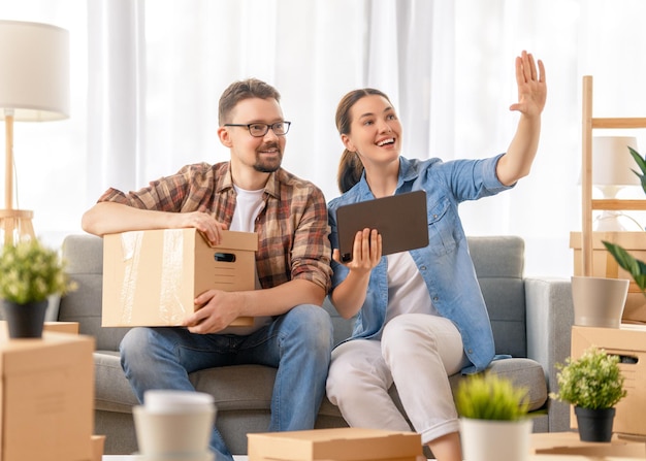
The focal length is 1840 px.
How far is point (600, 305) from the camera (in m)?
4.76
